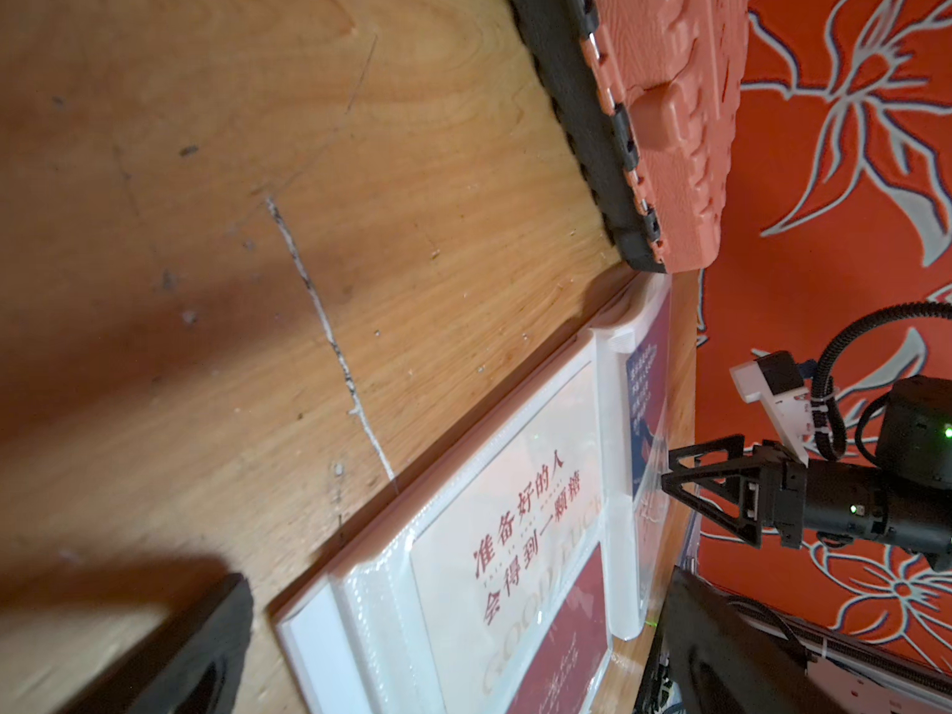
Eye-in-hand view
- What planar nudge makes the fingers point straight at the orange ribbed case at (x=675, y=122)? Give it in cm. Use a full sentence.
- Depth aside, aligning with the orange ribbed case at (x=675, y=122) needs a move of 9.4 cm right and 9.0 cm up.
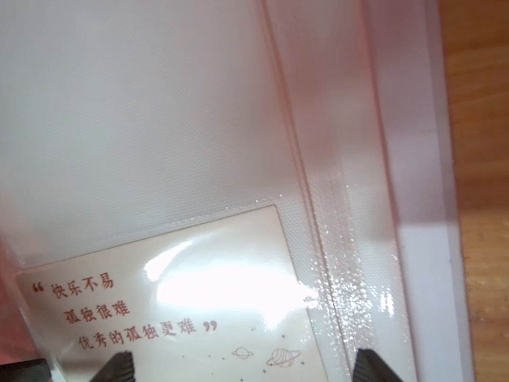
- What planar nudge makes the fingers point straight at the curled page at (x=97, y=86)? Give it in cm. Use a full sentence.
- Depth aside, aligning with the curled page at (x=97, y=86) needs a move of 6.3 cm left and 6.6 cm up.
